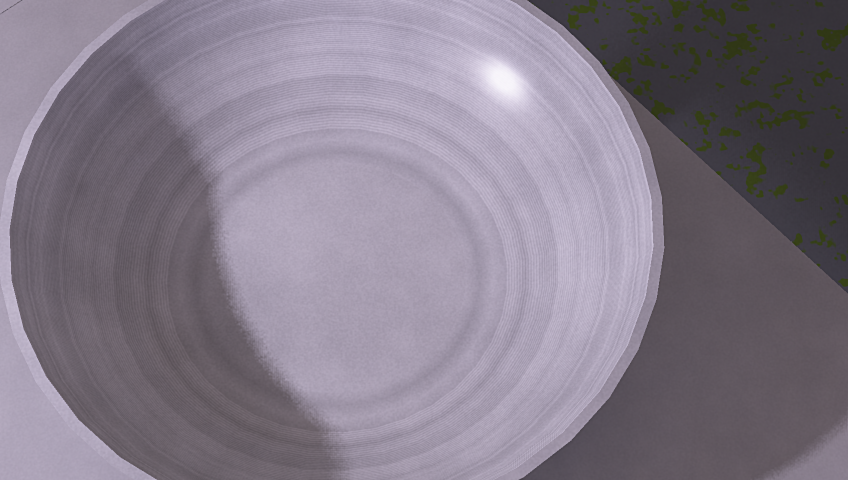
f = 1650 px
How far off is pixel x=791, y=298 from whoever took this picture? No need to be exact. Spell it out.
Forty-nine centimetres
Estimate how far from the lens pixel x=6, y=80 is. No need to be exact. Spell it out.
Fifty-three centimetres
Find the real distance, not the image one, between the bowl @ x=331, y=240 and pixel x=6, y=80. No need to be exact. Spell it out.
Twelve centimetres
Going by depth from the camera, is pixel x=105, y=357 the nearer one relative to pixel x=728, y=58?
Yes
